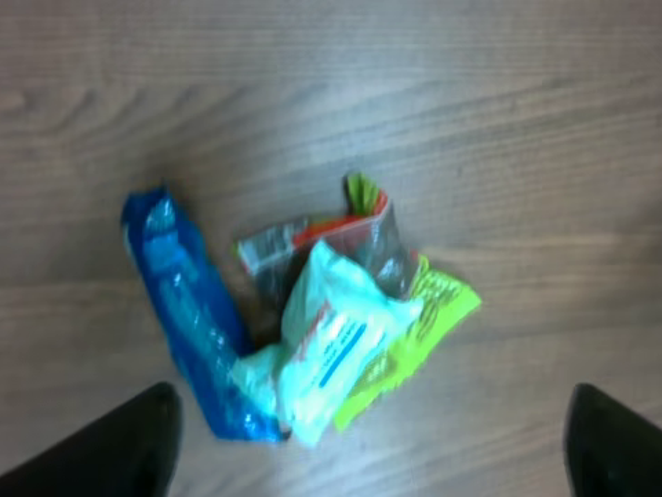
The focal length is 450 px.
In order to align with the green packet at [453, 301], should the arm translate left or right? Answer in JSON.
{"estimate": "right"}

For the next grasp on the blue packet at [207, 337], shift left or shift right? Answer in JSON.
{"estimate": "left"}

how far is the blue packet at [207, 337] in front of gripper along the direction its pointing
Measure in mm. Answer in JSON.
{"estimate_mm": 159}

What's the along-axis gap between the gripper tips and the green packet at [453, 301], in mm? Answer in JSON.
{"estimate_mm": 214}

